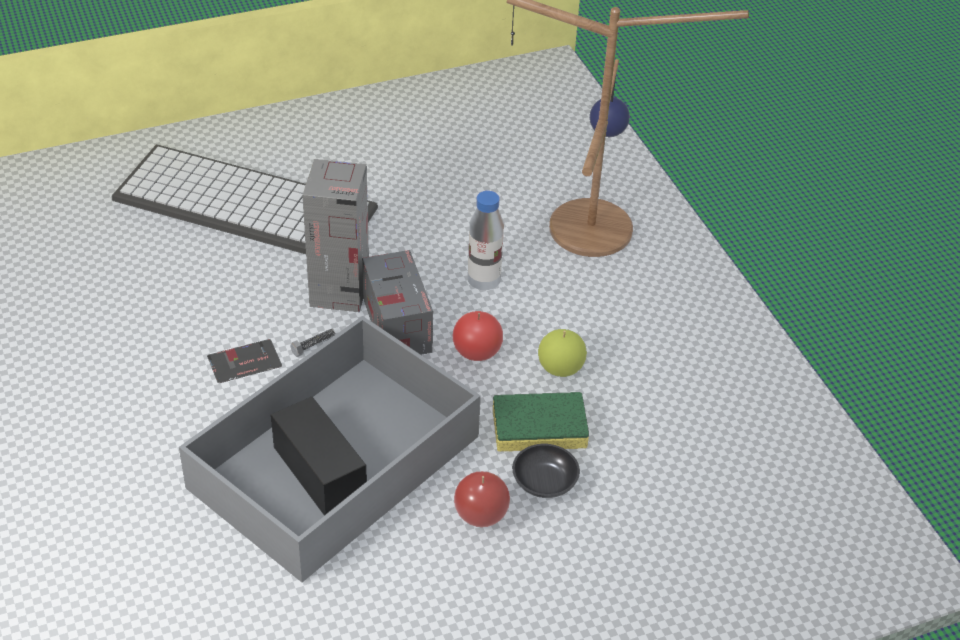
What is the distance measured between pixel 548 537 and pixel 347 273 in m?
0.46

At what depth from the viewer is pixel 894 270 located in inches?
124.99

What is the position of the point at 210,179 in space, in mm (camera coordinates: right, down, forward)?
(-390, -204, 2159)

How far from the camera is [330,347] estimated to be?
185.3 cm

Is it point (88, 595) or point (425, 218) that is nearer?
point (88, 595)

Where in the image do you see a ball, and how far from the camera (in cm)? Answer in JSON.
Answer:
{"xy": [614, 117], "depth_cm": 206.7}

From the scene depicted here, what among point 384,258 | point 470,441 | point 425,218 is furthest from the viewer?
point 425,218

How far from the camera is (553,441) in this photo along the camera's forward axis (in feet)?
5.97

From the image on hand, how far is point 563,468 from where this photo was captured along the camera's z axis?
1.80m

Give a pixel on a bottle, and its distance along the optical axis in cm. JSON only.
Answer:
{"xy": [485, 242], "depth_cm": 197.5}

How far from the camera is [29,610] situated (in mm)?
1642

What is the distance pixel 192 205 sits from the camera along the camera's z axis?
211.6 centimetres

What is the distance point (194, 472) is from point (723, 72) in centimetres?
230.3

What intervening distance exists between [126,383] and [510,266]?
54.6cm

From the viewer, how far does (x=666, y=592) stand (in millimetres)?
1687

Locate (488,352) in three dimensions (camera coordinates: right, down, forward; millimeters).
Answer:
(11, 42, 1907)

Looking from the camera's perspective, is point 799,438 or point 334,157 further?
point 334,157

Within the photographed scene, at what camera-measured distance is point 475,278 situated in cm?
202.5

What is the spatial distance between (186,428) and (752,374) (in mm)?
726
